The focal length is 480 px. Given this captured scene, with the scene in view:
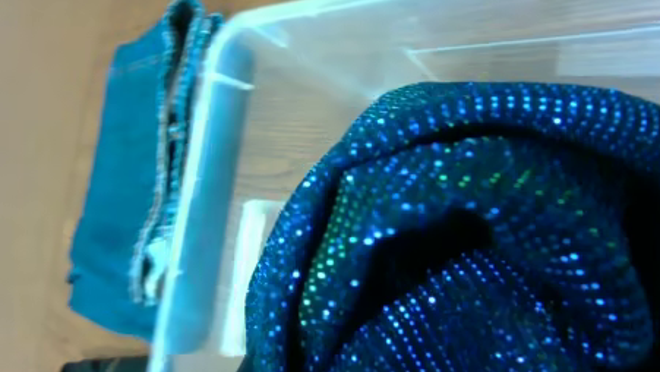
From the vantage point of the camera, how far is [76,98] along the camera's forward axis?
2.327 feet

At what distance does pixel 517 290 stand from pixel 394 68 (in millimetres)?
210

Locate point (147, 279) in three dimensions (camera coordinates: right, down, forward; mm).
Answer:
(-166, 84, 419)

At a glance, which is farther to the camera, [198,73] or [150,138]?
[150,138]

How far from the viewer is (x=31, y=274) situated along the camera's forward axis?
2.260 ft

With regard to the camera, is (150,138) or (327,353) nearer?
(327,353)

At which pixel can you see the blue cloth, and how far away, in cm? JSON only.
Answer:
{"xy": [495, 270], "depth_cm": 6.6}

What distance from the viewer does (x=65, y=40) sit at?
687mm

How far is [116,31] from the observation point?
0.70 meters

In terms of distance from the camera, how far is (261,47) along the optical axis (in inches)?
9.95

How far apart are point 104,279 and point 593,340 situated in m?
0.50

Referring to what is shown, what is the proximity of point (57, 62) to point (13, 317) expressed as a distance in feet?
1.27

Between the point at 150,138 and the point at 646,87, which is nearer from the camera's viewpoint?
the point at 646,87

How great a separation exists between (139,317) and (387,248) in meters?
0.43

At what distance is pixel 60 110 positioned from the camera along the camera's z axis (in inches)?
27.34

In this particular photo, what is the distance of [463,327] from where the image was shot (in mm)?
63

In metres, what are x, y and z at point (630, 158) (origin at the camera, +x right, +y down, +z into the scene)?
(0.040, -0.004, 0.066)

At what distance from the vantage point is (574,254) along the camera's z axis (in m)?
0.06
